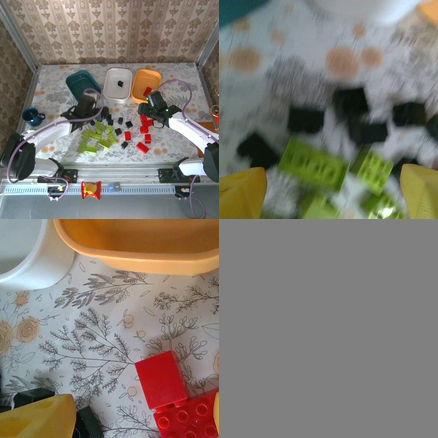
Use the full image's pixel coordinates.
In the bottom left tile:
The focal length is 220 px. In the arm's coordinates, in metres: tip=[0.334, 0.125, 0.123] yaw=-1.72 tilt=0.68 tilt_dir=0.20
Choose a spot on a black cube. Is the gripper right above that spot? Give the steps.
Black cube: at (88, 427)
Going straight down, the gripper lands at: (170, 386)
Offset right in the picture ≈ -0.075 m
Offset up in the picture ≈ -0.035 m
Picture right, in the arm's axes = (cos(yaw), sin(yaw)) = (cos(-1.72), sin(-1.72)) = (-0.149, -0.989)
Picture up, in the arm's axes = (-sin(yaw), cos(yaw)) = (0.989, -0.149)
Move = offset right × picture right + offset up × picture up = -0.075 × (-0.149, -0.989) + (-0.035) × (0.989, -0.149) = (-0.023, 0.079) m
New position = tip + move = (0.334, 0.125) + (-0.023, 0.079) = (0.311, 0.204) m
Distance to move = √((-0.023)² + 0.079²) = 0.082 m
Lined up (within 0.02 m)? 0.082 ≥ 0.02, so no
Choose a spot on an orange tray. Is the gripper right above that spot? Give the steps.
Orange tray: at (163, 238)
Going straight down, the gripper lands at: (170, 386)
Offset right in the picture ≈ -0.004 m
Offset up in the picture ≈ 0.139 m
Picture right, in the arm's axes = (cos(yaw), sin(yaw)) = (cos(-1.72), sin(-1.72)) = (-0.149, -0.989)
Picture up, in the arm's axes = (-sin(yaw), cos(yaw)) = (0.989, -0.149)
Move = offset right × picture right + offset up × picture up = -0.004 × (-0.149, -0.989) + 0.139 × (0.989, -0.149) = (0.138, -0.017) m
New position = tip + move = (0.334, 0.125) + (0.138, -0.017) = (0.472, 0.108) m
Distance to move = √(0.138² + (-0.017)²) = 0.139 m
Lined up (within 0.02 m)? 0.139 ≥ 0.02, so no
